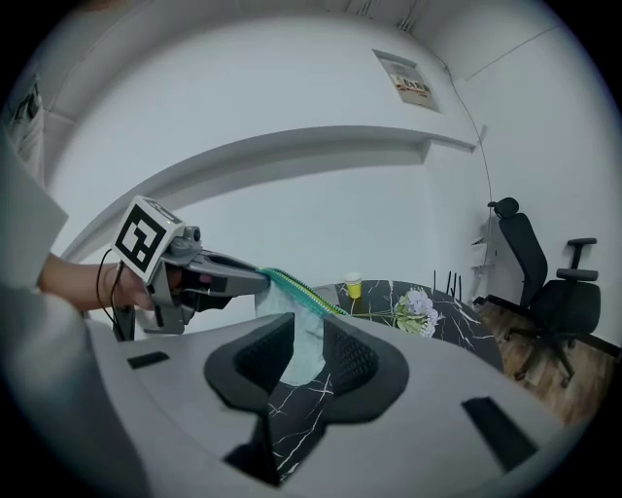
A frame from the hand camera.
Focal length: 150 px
<question>closest to cam between the surface at (308, 150) and the surface at (419, 279)?</question>
<answer>the surface at (308, 150)</answer>
<question>Camera distance of the surface at (261, 353)? Give it in centimeters.</question>
<answer>7.0 centimetres</answer>
<question>Estimate the distance from the camera to the surface at (259, 270). Give it in centimeters.</question>
<answer>19.7 centimetres</answer>
<question>Compute the norm of the vector from the surface at (261, 353) to the surface at (343, 136). Give it in centimeters.</question>
<answer>86.4 centimetres</answer>
<question>Find the distance between the surface at (343, 136) and the camera. Give it in centimeters.</question>
<answer>64.5 centimetres</answer>
